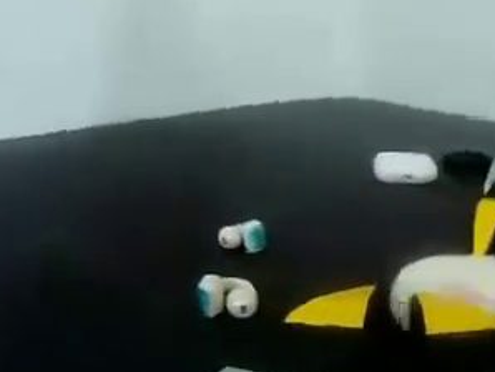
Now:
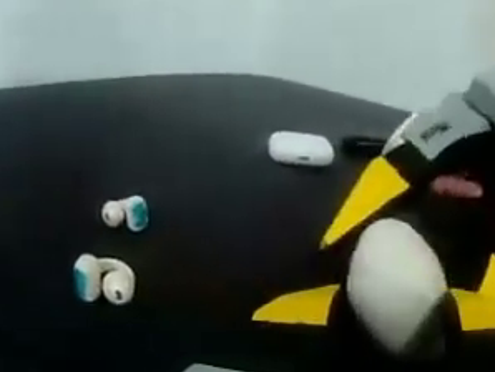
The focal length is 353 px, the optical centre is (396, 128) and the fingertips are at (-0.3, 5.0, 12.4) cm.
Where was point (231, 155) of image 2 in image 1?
[340, 178]
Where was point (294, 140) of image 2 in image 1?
[397, 159]
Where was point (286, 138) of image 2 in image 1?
[389, 158]
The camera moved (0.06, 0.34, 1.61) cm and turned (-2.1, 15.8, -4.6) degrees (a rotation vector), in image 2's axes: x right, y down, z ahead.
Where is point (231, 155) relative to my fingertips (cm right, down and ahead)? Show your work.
In image 1: (340, 178)
Lens distortion: too large to triangulate
Depth ≈ 28.2 cm
Right of the camera ≈ -14.3 cm
Down from the camera ≈ 2.3 cm
Offset = (right, down, depth) - fingertips = (-14.3, 2.3, 28.2) - (-0.3, 5.0, 12.4) = (-14.0, -2.7, 15.8) cm
Between the fingers? no
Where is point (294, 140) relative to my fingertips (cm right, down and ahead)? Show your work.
In image 1: (397, 159)
Lens distortion: small
Corrected for the turn = (397, 159) rotated by (2.1, -15.8, 4.6) degrees = (295, 143)
Parallax in y = 143 - 140 = 3 px, too small to triangulate
Depth ≈ 30.6 cm
Right of the camera ≈ -9.1 cm
Down from the camera ≈ 1.0 cm
Offset = (right, down, depth) - fingertips = (-9.1, 1.0, 30.6) - (-0.3, 5.0, 12.4) = (-8.8, -4.0, 18.2) cm
Between the fingers? no
